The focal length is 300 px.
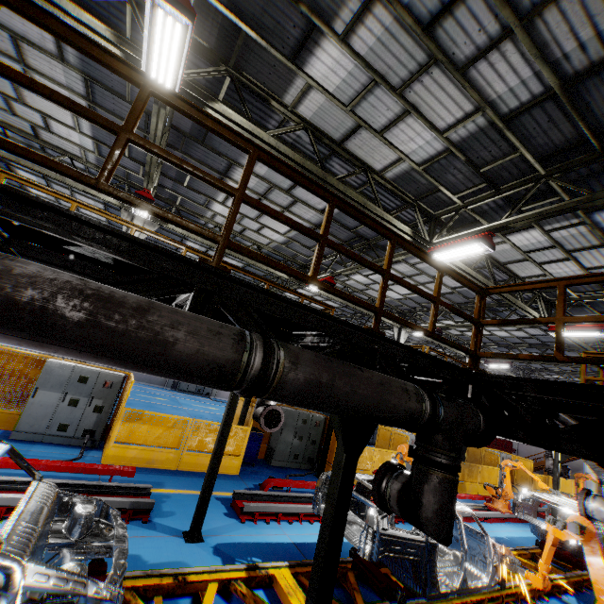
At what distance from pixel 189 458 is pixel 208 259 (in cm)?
653

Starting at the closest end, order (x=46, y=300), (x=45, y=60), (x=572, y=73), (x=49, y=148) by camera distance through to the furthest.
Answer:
(x=46, y=300) < (x=572, y=73) < (x=45, y=60) < (x=49, y=148)

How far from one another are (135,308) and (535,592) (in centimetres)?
1078

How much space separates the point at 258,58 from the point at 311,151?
2.45 m

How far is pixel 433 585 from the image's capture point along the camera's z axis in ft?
17.1

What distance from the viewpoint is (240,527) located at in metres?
6.83

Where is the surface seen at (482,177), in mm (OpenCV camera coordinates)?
(4364, -2997, 7293)

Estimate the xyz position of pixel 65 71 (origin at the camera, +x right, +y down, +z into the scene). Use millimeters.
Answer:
(-5834, -5695, 7453)

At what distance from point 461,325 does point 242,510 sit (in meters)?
13.3

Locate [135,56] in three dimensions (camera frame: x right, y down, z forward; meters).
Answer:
(-2.89, -4.26, 5.24)

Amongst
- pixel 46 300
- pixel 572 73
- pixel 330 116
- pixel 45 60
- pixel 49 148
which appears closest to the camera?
pixel 46 300

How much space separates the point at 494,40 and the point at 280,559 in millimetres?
9932

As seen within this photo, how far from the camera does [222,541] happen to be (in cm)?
612

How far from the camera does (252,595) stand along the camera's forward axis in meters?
4.64

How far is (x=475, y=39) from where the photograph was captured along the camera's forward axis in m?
4.77

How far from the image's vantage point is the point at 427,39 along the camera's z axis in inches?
192

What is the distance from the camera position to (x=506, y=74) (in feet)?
16.8

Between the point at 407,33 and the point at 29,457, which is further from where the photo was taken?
the point at 29,457

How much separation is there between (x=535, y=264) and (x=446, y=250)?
4674 mm

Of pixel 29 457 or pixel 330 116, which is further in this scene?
pixel 29 457

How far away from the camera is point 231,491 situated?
862cm

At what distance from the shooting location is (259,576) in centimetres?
507

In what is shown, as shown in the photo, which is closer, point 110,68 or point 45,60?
point 110,68
